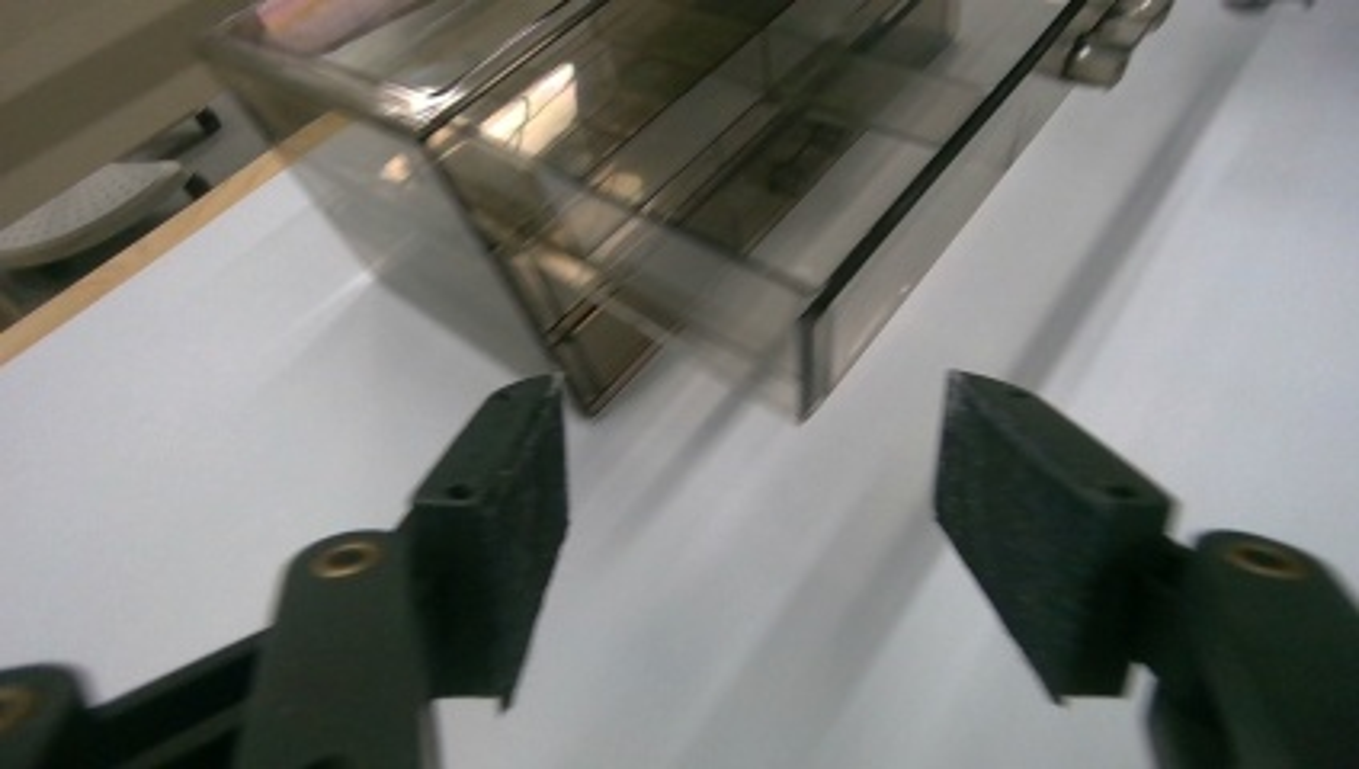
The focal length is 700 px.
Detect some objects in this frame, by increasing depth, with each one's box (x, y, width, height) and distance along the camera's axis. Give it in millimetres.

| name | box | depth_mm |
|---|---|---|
| transparent acrylic organizer | [205, 0, 878, 417] | 235 |
| gray chair | [0, 160, 208, 109] | 1469 |

